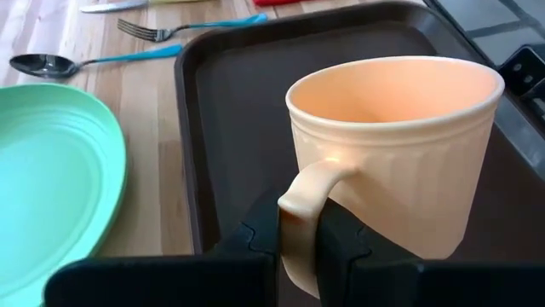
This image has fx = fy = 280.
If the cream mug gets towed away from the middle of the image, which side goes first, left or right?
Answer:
right
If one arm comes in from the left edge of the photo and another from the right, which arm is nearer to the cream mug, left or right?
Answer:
right
